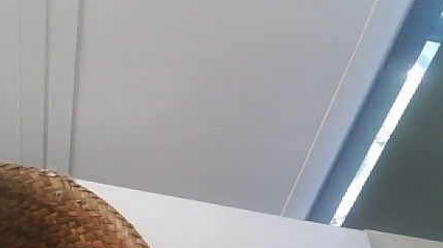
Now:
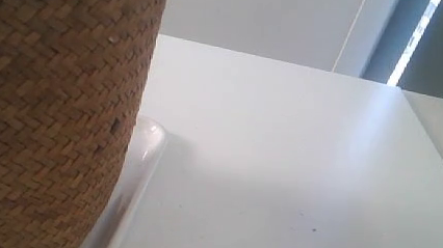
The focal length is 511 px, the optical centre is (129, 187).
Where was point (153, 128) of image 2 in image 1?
out of view
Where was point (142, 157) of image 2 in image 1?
out of view
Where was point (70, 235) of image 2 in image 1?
out of view
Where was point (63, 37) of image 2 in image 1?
out of view
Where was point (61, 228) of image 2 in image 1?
out of view
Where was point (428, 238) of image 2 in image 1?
out of view
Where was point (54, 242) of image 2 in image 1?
out of view
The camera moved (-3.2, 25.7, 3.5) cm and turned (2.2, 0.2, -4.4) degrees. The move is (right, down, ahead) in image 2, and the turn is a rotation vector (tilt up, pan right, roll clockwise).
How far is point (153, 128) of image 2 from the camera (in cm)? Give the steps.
Match in image 1: out of view, so can't triangulate
Estimated depth ≈ 50.0 cm
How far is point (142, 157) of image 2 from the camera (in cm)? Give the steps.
Match in image 1: out of view, so can't triangulate
Estimated depth ≈ 46.3 cm
